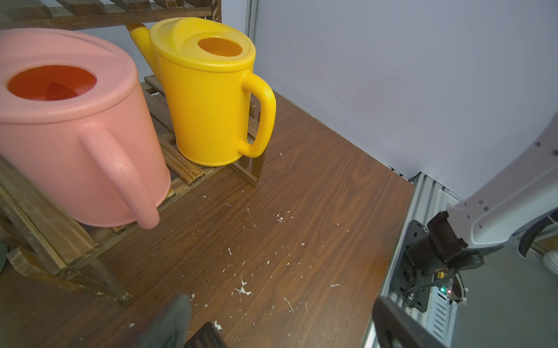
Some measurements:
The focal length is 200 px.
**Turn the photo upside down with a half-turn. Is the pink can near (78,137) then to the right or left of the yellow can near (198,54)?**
right

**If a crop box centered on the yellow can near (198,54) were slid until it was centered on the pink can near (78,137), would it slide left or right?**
left

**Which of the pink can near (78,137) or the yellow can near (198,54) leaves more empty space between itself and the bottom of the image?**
the yellow can

